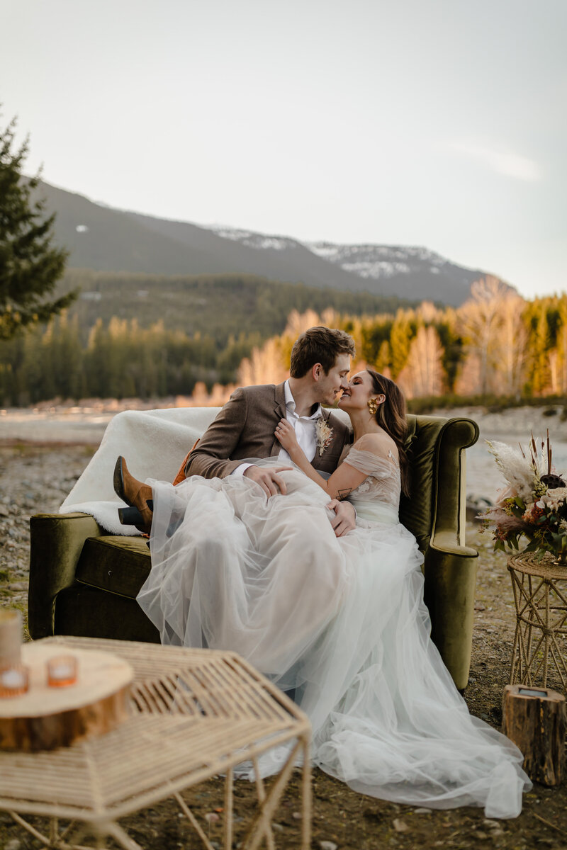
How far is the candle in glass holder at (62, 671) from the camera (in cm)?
123.8
